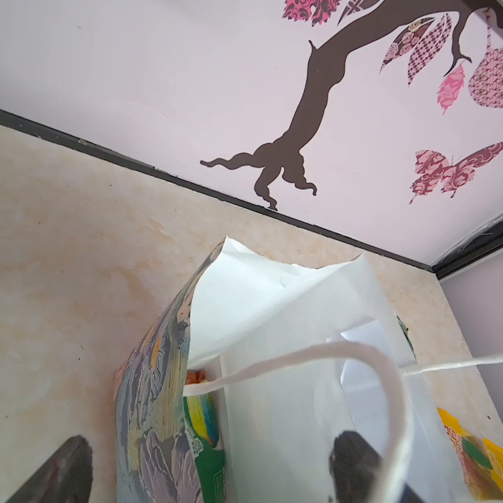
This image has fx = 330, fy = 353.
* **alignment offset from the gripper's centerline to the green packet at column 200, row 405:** 0.8 cm left and 18.9 cm down.
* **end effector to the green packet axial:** 18.8 cm.
